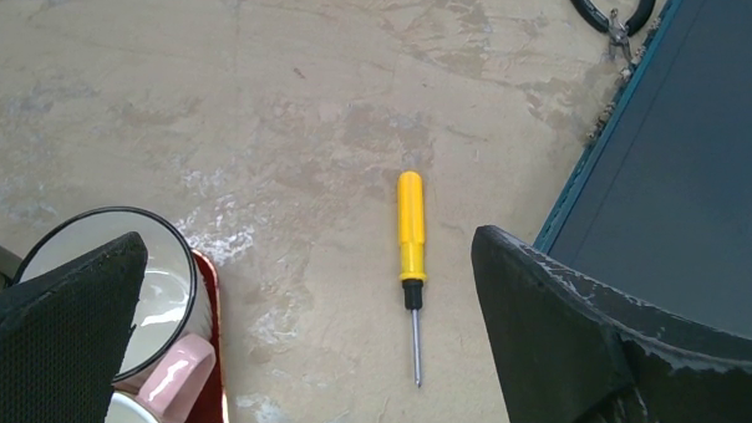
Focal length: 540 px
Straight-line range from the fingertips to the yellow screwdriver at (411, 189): 0.25 meters.
